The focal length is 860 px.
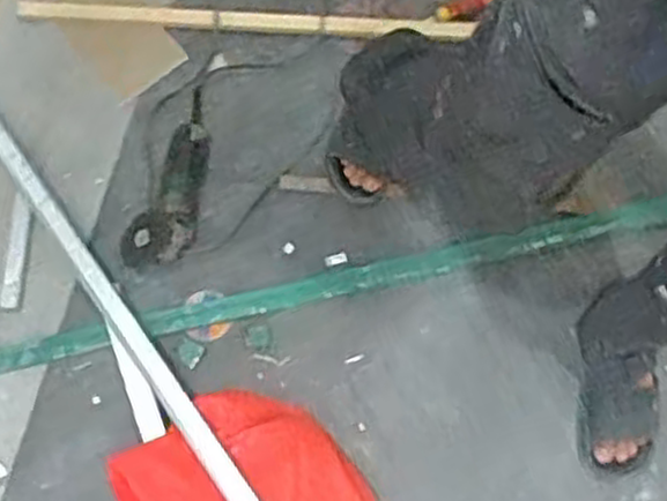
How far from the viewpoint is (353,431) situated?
54.08 inches

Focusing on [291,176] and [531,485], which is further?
[291,176]

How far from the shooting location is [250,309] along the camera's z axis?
4.733 feet

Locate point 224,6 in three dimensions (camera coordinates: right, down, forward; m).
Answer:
(-0.200, -0.452, 1.622)

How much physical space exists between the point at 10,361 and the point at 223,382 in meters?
0.35

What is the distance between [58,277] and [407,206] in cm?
60.0

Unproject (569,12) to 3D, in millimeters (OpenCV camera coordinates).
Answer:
(169, -170, 617)

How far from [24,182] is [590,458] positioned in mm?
1045

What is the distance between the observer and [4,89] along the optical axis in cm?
154.8

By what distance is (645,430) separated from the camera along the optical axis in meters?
1.36

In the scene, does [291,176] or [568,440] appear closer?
[568,440]

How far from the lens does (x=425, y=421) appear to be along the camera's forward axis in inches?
54.78

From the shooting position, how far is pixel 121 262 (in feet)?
4.76

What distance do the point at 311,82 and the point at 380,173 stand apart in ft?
0.76

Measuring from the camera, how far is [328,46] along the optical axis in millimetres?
1587

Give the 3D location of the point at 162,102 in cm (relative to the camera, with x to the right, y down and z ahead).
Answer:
(-30.7, -26.6, 157.4)

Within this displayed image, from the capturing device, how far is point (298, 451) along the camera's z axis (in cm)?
134.2

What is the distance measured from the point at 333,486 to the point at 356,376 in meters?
0.18

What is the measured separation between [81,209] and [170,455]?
0.45 metres

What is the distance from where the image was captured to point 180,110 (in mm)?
1558
